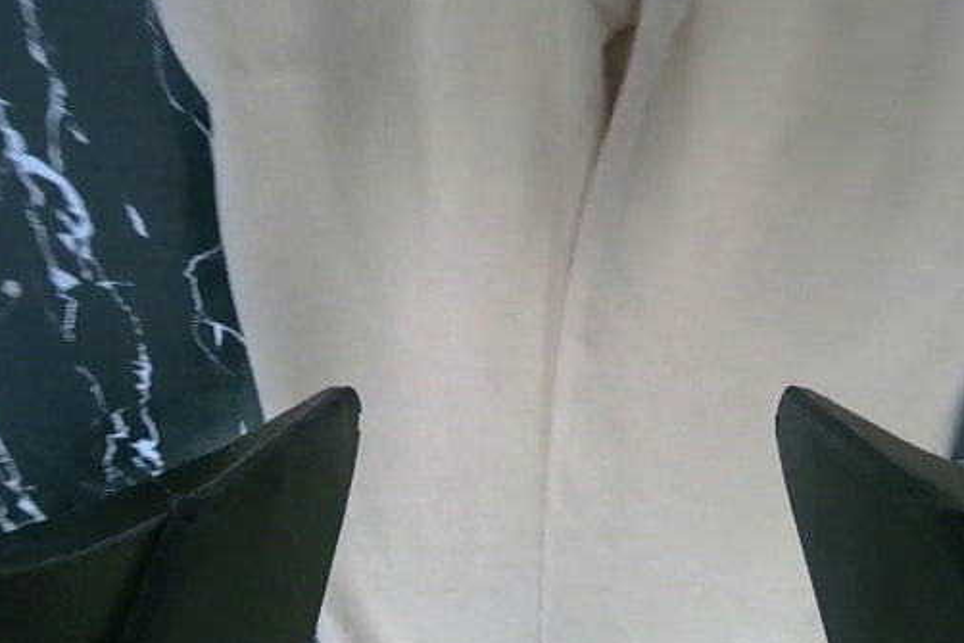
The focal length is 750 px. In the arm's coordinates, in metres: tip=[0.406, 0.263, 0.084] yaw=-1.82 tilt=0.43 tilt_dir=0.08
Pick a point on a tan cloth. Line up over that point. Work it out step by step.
Tan cloth: pixel (569, 338)
Spot straight below the gripper: (600, 280)
Gap right in the image ≈ -0.009 m
Gap up in the image ≈ -0.020 m
Image right, in the arm's axes = (cos(yaw), sin(yaw)) = (cos(-1.82), sin(-1.82)) = (-0.247, -0.969)
Image up, in the arm's axes = (-sin(yaw), cos(yaw)) = (0.969, -0.247)
Move = gap right × image right + gap up × image up = -0.009 × (-0.247, -0.969) + (-0.020) × (0.969, -0.247) = (-0.017, 0.014) m
New position = tip + move = (0.406, 0.263) + (-0.017, 0.014) = (0.389, 0.277) m
Length of the move = √((-0.017)² + 0.014²) = 0.022 m
Lined up to begin with (within 0.02 m)? 0.022 ≥ 0.02, so no
